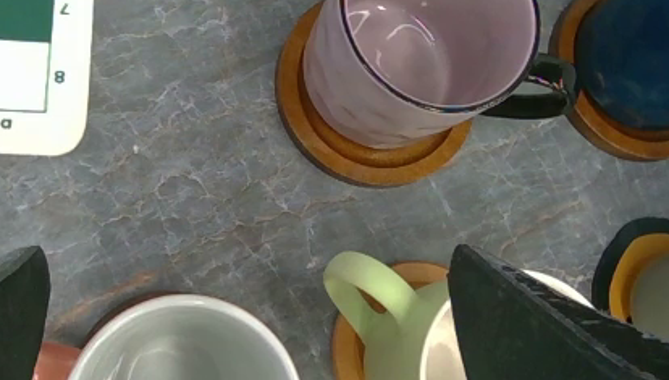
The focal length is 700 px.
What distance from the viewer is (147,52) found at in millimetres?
356

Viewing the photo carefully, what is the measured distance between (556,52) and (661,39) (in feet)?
0.243

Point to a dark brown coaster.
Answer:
[146,301]

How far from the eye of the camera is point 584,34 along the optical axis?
403mm

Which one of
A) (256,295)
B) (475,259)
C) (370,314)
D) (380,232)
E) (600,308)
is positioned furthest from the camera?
(600,308)

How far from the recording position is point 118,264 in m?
0.334

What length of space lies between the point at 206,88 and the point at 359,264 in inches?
5.58

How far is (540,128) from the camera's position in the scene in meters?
0.410

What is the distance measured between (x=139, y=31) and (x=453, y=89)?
165 mm

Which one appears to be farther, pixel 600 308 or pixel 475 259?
pixel 600 308

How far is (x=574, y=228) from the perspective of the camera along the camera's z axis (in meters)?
0.404

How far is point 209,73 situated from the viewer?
1.189ft

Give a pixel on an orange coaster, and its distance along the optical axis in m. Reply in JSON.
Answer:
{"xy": [348, 369], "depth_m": 0.350}

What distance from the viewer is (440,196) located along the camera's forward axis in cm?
38.6

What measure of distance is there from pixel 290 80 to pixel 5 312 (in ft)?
0.855

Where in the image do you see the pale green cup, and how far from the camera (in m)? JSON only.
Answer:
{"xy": [403, 358], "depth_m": 0.269}

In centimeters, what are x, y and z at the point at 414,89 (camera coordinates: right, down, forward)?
(4.2, -5.4, 38.2)

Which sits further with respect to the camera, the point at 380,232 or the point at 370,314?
the point at 380,232

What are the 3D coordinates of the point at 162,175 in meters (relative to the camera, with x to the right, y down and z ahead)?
(-0.088, -0.007, 0.347)

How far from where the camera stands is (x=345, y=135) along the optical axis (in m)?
0.358
